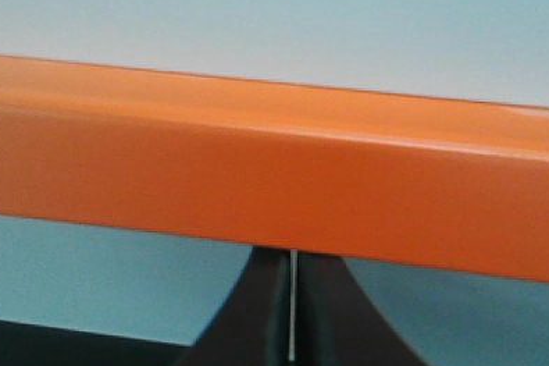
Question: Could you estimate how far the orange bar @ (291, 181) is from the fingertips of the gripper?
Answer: Roughly 1.0 in

